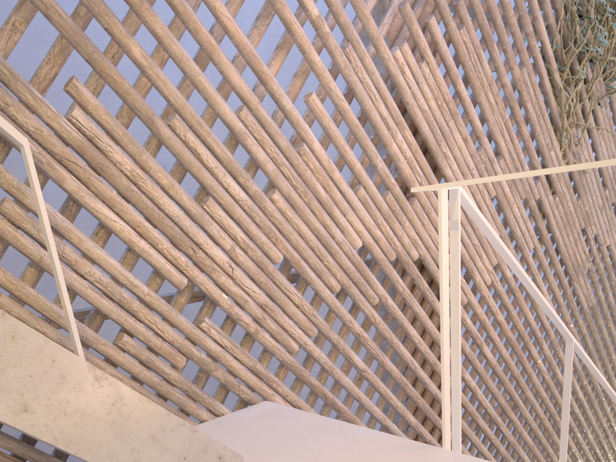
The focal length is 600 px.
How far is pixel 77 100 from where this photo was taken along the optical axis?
54.9 inches

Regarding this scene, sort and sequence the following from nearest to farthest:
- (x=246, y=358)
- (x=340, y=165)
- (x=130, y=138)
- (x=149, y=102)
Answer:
(x=130, y=138) → (x=246, y=358) → (x=340, y=165) → (x=149, y=102)

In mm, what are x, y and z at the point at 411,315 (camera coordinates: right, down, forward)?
(380, 287, 2273)

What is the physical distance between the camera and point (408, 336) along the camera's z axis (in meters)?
2.14

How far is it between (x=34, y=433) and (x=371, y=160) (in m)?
1.49

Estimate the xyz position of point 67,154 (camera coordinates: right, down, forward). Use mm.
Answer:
(-471, -134, 1350)

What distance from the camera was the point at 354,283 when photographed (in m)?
1.95

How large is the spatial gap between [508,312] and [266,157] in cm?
141

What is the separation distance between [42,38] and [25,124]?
1.89m

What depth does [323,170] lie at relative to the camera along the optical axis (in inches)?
73.3

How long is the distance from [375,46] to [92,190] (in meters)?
1.01

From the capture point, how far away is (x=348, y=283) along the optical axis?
190 cm

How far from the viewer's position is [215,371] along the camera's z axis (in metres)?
1.54

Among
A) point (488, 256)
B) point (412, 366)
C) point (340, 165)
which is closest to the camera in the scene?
point (340, 165)

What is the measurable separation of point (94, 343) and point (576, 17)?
2.36m

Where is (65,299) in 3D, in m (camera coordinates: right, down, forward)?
(-0.49, 0.13, 1.27)

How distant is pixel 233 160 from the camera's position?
1639 mm

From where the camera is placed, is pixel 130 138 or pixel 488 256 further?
pixel 488 256

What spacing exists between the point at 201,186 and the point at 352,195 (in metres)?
0.51

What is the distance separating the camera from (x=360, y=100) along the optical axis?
199cm

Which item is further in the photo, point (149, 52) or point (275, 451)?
point (149, 52)

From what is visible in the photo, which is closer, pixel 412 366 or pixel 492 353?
pixel 412 366

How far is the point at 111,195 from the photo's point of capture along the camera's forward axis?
1403 mm
